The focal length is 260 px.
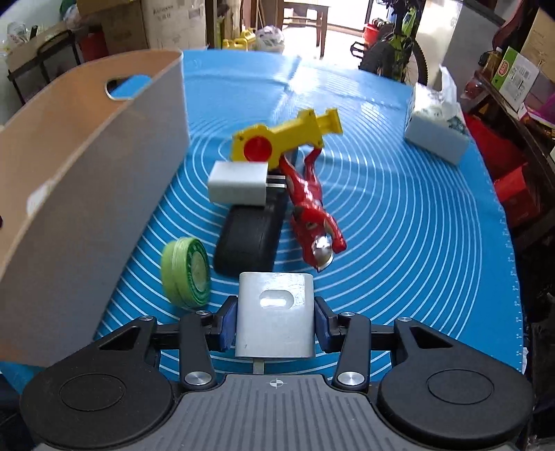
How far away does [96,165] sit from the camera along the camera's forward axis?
4.76 inches

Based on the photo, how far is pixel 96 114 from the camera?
250 mm

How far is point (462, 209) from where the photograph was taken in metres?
0.256

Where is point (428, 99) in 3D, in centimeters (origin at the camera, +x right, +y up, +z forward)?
(22.3, 21.3, 28.9)

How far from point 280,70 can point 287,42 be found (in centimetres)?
182.9

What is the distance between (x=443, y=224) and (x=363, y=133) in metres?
0.159

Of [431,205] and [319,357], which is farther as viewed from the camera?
[431,205]

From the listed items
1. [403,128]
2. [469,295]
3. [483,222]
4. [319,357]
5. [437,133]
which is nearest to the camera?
[319,357]

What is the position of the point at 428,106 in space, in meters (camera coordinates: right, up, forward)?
(0.210, 0.190, 0.277)

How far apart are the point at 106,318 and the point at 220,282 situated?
4.08 inches

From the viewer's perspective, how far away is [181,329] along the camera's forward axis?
8.2cm

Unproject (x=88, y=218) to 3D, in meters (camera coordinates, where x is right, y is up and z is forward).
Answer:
(-0.116, 0.016, 0.128)

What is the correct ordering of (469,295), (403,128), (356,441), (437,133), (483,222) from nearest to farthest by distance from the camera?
1. (356,441)
2. (469,295)
3. (483,222)
4. (437,133)
5. (403,128)

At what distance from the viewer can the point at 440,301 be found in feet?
0.648

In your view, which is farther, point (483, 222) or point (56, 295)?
point (483, 222)

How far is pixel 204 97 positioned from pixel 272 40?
148.7cm

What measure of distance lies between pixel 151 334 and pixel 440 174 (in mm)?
352

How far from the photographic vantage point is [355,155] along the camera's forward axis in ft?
0.931

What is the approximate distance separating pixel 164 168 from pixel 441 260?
10.96 inches

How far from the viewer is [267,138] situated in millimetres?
218

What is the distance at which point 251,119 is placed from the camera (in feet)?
1.014

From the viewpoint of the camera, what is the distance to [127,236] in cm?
18.4

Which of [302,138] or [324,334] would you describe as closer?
[324,334]
